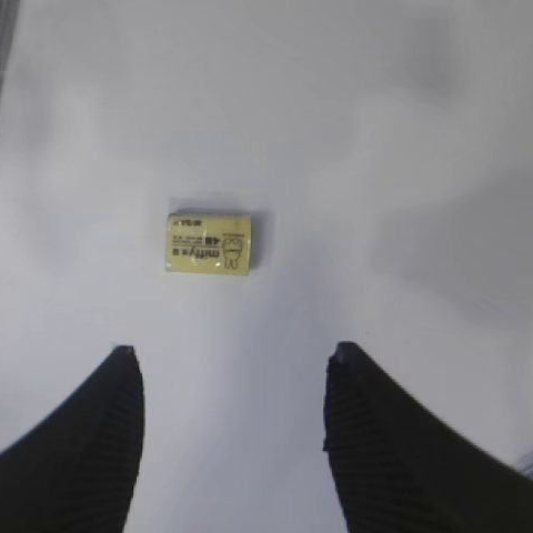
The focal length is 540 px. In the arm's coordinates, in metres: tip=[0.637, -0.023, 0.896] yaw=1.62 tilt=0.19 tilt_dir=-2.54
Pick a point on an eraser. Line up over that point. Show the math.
Eraser: pixel (209, 243)
Spot straight below the gripper: (249, 254)
Error right in the picture ≈ -0.015 m
Error up in the picture ≈ 0.004 m
Picture right, in the arm's axes = (cos(yaw), sin(yaw)) = (cos(1.62), sin(1.62)) = (-0.049, 0.999)
Picture up, in the arm's axes = (-sin(yaw), cos(yaw)) = (-0.999, -0.049)
Move = error right · picture right + error up · picture up = -0.015 · (-0.049, 0.999) + 0.004 · (-0.999, -0.049) = (-0.003, -0.015) m
New position = tip + move = (0.637, -0.023) + (-0.003, -0.015) = (0.634, -0.038) m
Distance to move = √((-0.003)² + (-0.015)²) = 0.015 m
Lined up before moving (within 0.02 m)? 0.015 < 0.02, so yes
